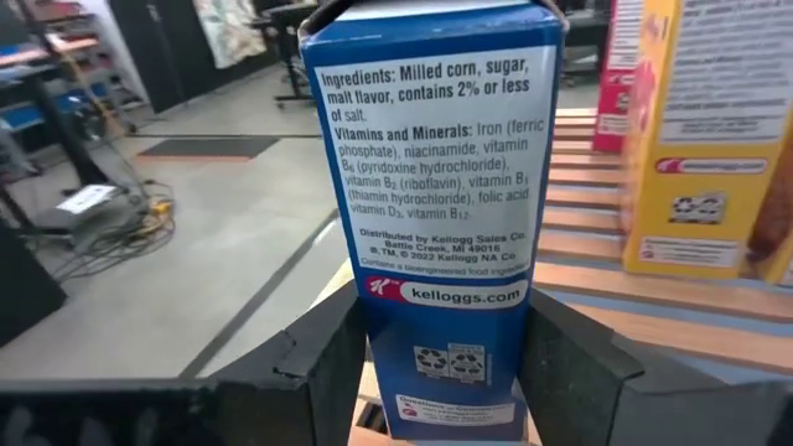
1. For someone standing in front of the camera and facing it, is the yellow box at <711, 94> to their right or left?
left
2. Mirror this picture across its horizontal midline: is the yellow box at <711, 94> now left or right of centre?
right
